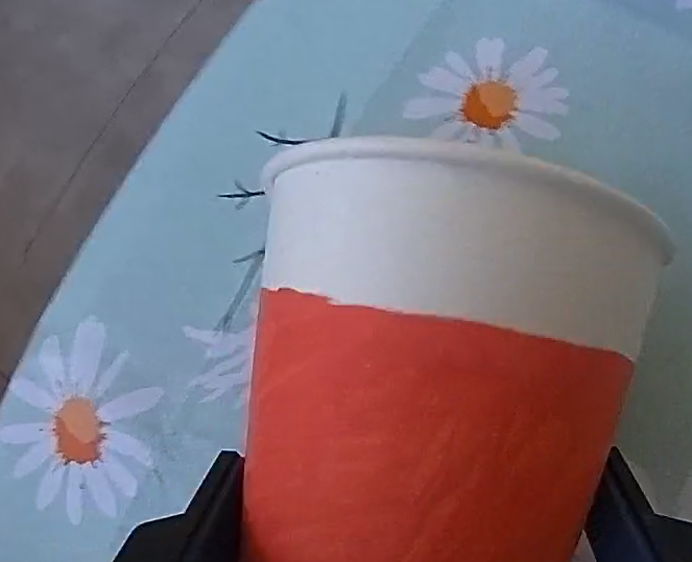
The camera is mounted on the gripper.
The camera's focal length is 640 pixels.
Q: How much further away from here is the spot at (10,413) than the spot at (344,456)? Tell me briefly.
A: by 9.8 centimetres
Q: Using depth, how far is the spot at (344,456) from the spot at (39,381)? Tell me briefly.
A: About 13.8 centimetres.
Q: How far off is the spot at (648,278) from whoever took this picture? Tell me briefly.
A: The camera is 9.3 centimetres from the spot at (648,278).
Q: Okay, how far behind the spot at (392,273) does the spot at (97,141) sit? Tell me briefly.
A: 70.7 centimetres, approximately.
Q: For this image, determine the depth of the spot at (546,2). Tell me briefly.
A: About 17.5 centimetres from the camera.
Q: Please tell me the depth of the spot at (39,381) as seen from the camera. Tell me briefly.
A: That's 18.5 centimetres.
